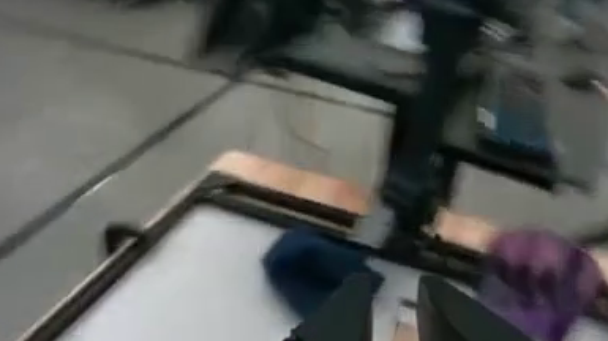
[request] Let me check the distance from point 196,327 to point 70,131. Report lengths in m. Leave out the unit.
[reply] 2.226
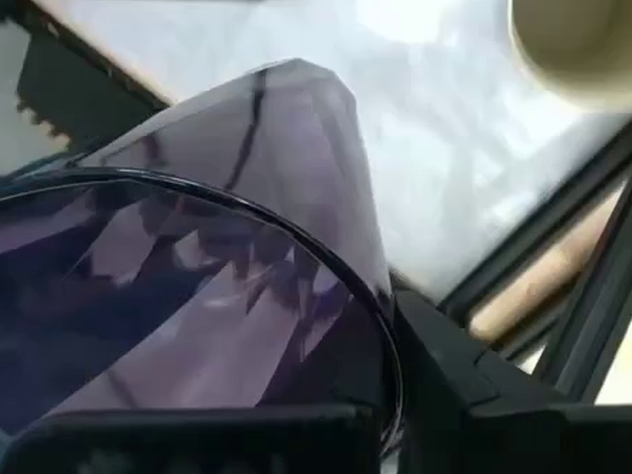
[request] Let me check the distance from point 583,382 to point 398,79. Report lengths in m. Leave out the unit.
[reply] 0.216
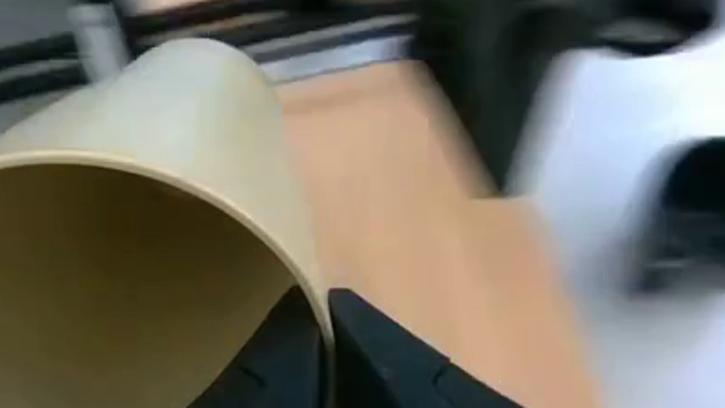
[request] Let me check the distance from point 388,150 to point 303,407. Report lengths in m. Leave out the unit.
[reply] 0.358
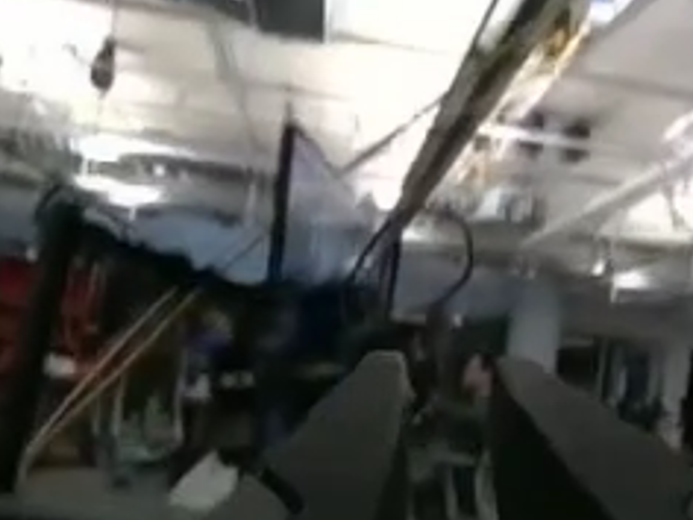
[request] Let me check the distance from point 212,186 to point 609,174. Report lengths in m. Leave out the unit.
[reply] 2.069
